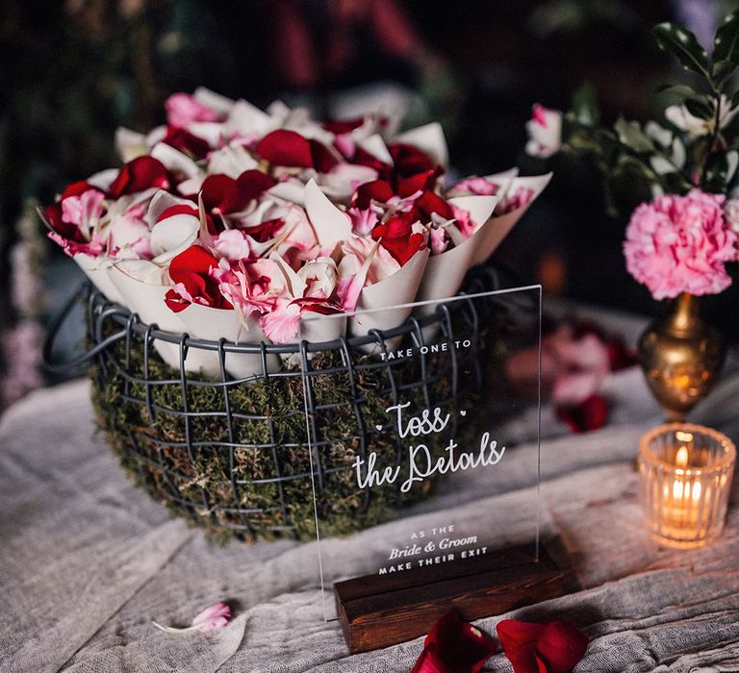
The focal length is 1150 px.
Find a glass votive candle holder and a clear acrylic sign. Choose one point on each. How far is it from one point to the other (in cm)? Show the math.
Glass votive candle holder: pixel (685, 483), depth ≈ 70.6 cm
Clear acrylic sign: pixel (422, 438), depth ≈ 67.4 cm
Gap across the image ≈ 16.5 cm
Depth gap = 70.6 - 67.4 = 3.2 cm
Total distance = √(gap across the image² + depth gap²) = √(16.5² + 3.2²) = 16.8 cm
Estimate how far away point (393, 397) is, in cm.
65.0
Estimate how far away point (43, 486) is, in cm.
80.8
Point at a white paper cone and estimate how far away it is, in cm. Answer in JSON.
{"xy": [457, 256], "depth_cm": 65.6}
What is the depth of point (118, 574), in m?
0.721
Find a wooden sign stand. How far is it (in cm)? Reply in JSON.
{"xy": [444, 593], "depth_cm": 65.9}
